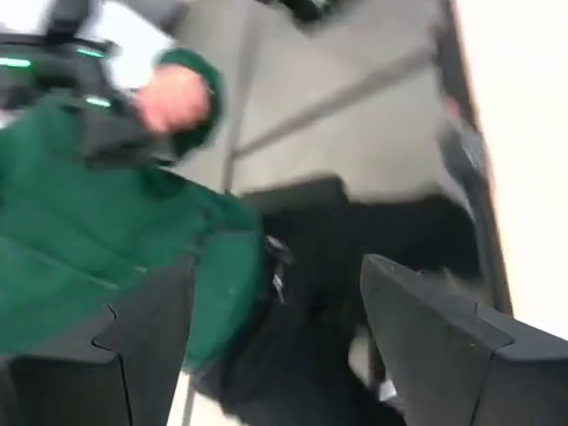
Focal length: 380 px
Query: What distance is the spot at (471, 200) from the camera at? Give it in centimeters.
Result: 42.7 cm.
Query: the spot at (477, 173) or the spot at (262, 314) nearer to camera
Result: The spot at (477, 173).
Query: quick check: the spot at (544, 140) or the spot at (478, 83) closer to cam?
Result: The spot at (544, 140).
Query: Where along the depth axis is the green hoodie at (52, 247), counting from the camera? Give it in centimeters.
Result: 40.2 cm.
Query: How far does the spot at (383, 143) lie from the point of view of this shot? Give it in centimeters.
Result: 137.6 cm.
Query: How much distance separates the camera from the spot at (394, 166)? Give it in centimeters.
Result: 131.2 cm.
